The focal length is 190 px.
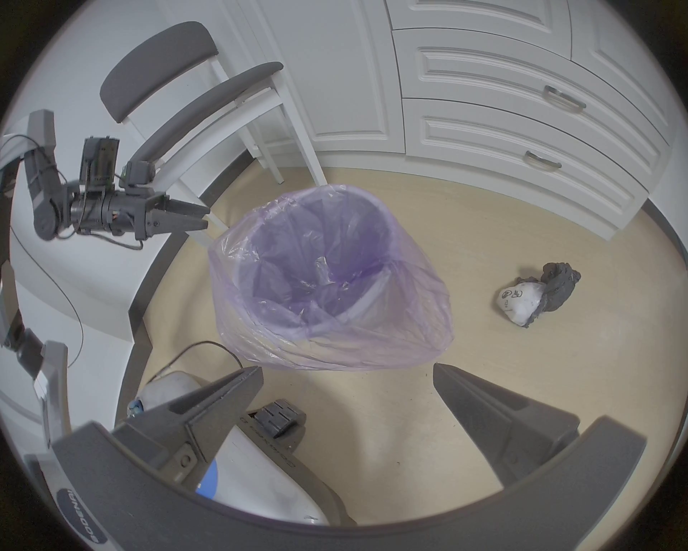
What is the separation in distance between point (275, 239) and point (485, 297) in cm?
45.1

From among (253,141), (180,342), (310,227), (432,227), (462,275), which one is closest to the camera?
(310,227)

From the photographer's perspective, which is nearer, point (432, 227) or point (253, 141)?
point (432, 227)

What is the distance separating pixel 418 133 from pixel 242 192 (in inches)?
33.76

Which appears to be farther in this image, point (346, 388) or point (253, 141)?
point (253, 141)

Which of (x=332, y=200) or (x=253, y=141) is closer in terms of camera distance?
(x=332, y=200)

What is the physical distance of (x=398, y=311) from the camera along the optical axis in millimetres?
184

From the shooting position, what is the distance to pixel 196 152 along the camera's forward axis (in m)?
0.245

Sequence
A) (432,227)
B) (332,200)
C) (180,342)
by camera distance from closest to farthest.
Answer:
(332,200) → (432,227) → (180,342)

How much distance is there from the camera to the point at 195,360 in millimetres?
471

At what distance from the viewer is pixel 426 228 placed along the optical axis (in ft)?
1.561

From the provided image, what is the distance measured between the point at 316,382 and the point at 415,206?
0.538m

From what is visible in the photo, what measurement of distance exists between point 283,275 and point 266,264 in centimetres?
5.0

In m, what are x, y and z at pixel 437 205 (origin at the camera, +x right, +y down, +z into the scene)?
(0.279, -0.210, 0.501)

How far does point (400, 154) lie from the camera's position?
53.2cm

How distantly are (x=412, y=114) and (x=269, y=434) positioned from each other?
740 millimetres

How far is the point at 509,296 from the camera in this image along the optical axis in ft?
0.949

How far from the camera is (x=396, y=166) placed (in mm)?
583

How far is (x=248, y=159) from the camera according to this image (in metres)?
0.997

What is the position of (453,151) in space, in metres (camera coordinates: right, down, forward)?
(0.314, -0.357, 0.426)

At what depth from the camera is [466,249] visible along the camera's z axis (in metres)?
0.418

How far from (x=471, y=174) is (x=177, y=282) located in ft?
4.079

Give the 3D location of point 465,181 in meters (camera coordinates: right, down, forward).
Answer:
(0.392, -0.305, 0.498)
